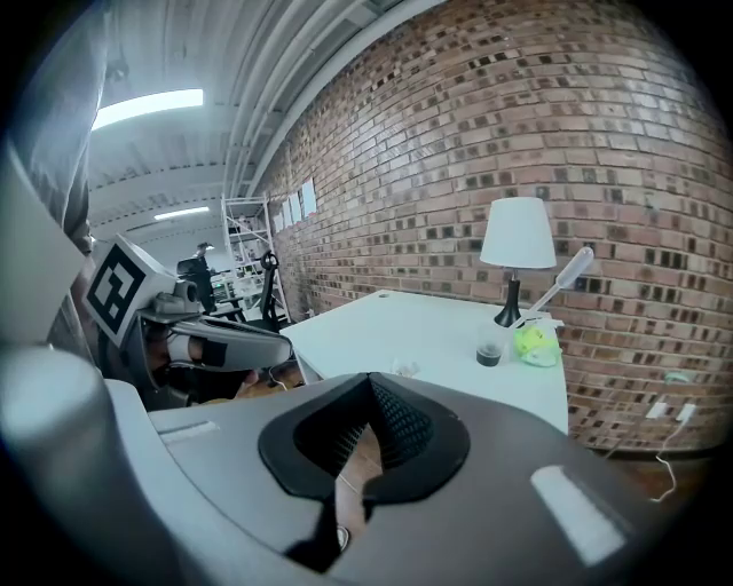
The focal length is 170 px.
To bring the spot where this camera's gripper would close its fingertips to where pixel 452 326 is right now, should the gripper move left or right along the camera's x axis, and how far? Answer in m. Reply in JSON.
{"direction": "right", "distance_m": 0.266}

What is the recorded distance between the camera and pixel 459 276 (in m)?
0.677

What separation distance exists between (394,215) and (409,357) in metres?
0.688

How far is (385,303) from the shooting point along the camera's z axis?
2.526ft

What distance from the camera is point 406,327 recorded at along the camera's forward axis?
531 millimetres

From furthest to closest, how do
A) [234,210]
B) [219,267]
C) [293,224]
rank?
1. [219,267]
2. [234,210]
3. [293,224]

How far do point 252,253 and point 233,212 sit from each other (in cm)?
68.7

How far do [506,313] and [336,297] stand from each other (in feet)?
3.895

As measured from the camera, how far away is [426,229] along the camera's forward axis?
72.8 centimetres

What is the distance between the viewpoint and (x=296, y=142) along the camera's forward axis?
51.43 inches

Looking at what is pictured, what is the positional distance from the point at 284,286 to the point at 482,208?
2.460m

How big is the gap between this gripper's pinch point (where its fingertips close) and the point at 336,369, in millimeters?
309

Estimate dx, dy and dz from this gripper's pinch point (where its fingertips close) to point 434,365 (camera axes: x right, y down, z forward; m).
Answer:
(0.153, 0.119, 0.243)

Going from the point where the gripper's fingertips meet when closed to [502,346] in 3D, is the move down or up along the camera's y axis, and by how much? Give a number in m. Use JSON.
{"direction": "down", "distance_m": 0.072}

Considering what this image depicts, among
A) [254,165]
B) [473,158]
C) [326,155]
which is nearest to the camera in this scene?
[473,158]

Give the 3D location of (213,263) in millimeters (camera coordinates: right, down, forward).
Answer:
(-3683, -573, 3264)

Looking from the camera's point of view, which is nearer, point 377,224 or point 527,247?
point 527,247

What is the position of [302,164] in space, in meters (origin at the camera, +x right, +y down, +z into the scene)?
(-0.591, -1.112, 1.300)

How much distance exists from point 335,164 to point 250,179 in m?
3.000

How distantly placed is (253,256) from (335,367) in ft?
8.694

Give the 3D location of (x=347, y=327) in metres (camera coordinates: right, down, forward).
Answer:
(-0.073, 0.138, 0.581)

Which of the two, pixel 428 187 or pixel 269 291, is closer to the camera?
pixel 428 187

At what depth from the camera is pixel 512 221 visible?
0.330m

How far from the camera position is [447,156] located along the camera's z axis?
22.21 inches

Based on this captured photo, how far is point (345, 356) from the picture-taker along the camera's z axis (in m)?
0.421

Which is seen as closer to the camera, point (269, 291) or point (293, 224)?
point (269, 291)

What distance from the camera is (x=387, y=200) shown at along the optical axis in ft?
2.716
